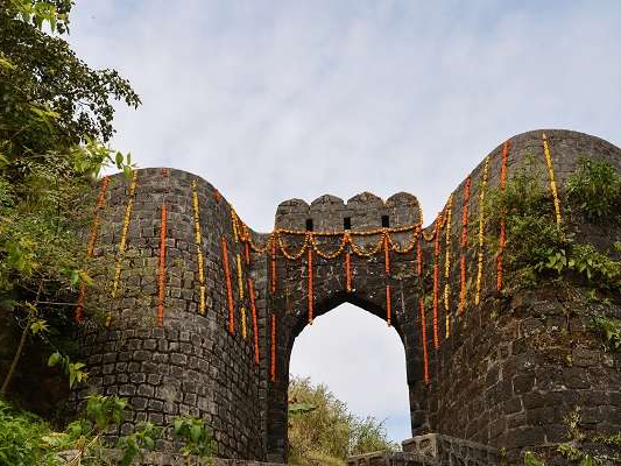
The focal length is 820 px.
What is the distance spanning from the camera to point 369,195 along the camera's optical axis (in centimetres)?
1539

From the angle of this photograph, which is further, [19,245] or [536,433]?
[536,433]

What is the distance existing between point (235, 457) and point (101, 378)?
7.00 feet

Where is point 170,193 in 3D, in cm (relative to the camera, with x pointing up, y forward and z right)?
(61, 1271, -217)

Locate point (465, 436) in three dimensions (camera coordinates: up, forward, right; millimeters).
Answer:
(-2654, 10601, 2023)

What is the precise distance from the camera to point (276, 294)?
1448 centimetres

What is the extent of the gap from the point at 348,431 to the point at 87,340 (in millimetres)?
9202

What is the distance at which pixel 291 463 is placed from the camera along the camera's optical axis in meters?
15.9

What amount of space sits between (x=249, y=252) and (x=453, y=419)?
5.10 meters

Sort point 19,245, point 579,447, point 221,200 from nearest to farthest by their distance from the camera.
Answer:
point 19,245, point 579,447, point 221,200

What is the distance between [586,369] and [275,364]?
5.81 metres

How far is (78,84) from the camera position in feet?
44.5

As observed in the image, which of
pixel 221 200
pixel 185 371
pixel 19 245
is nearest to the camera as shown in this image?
pixel 19 245

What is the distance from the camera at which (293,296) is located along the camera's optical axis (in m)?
14.4

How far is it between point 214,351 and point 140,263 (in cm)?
164

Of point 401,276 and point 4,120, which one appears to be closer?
point 4,120

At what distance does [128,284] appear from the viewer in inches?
455

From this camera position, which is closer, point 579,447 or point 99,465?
point 99,465

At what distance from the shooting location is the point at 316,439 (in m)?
18.8

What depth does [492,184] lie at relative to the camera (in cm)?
1186

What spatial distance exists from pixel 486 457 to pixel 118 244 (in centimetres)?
606

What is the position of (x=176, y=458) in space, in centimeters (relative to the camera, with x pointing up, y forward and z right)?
(-232, 841, -138)

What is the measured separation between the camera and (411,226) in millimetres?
14676
